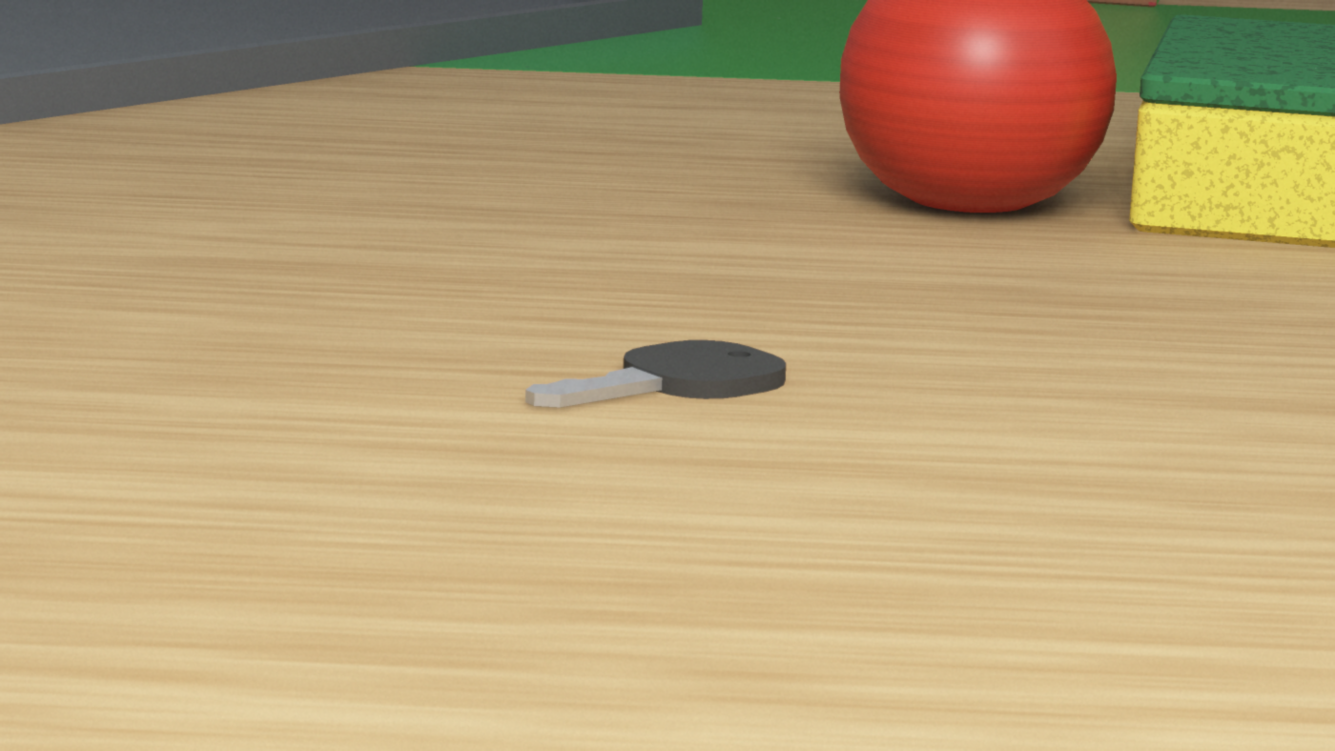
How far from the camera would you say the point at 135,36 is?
2.606 ft

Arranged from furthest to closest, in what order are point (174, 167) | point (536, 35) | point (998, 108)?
point (536, 35) → point (174, 167) → point (998, 108)

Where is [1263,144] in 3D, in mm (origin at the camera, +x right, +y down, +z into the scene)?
(126, -49, 582)

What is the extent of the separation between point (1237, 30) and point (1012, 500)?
28.9 cm

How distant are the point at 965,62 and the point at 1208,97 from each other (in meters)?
0.053

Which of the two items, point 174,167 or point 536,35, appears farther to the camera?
point 536,35

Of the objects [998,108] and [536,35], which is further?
[536,35]

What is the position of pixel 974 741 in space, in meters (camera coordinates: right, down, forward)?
(0.035, 0.042, 0.313)

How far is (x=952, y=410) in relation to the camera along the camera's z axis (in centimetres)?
44.9

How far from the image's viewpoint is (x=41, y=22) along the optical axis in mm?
815

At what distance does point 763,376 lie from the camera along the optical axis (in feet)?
1.492

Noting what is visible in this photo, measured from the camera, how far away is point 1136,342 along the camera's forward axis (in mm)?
499

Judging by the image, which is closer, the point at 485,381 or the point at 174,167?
the point at 485,381

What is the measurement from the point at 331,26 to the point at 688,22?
0.390 ft

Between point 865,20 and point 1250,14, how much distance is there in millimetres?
407

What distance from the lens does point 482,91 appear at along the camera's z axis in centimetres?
74.4

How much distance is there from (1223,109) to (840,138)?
13.2cm

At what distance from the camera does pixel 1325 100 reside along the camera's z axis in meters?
0.577

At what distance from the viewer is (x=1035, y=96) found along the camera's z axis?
1.893 feet

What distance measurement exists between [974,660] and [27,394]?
0.174 metres

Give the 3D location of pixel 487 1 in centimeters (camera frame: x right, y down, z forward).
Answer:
(-5.9, -12.2, 89.9)

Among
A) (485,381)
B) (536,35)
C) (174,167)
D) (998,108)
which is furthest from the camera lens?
(536,35)

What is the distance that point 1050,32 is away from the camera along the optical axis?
1.901ft
